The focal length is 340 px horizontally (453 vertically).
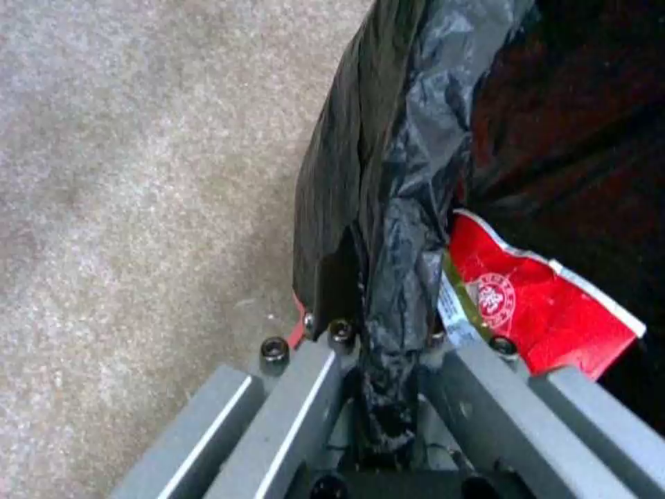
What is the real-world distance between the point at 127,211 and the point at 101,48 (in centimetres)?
11.6

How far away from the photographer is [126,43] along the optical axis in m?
0.318

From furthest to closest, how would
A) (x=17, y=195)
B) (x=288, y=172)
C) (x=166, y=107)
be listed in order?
1. (x=288, y=172)
2. (x=166, y=107)
3. (x=17, y=195)

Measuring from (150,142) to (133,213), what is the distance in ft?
0.176

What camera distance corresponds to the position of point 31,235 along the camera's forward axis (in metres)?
0.276

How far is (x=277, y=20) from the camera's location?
383 millimetres

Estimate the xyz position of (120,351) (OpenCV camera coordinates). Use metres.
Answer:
(-0.187, 0.069, 0.297)

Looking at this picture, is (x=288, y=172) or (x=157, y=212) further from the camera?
(x=288, y=172)

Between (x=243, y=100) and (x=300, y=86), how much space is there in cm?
6.9

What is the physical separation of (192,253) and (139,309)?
59 mm

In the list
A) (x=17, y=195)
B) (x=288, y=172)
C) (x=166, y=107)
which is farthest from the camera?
(x=288, y=172)

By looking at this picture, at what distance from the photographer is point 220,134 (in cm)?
34.9

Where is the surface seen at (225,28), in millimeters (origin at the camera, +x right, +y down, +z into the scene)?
(-112, -176, 358)

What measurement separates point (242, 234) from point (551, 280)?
27.7cm

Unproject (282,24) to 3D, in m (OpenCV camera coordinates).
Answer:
(-0.055, -0.193, 0.385)

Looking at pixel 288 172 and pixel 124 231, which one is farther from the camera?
pixel 288 172

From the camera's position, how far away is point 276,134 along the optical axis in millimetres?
374

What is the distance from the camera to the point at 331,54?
41.2 centimetres

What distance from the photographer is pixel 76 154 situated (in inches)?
11.56

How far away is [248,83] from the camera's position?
365mm

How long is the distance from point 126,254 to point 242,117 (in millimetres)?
153

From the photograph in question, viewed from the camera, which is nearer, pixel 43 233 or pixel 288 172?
pixel 43 233

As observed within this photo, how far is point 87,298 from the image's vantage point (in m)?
0.290
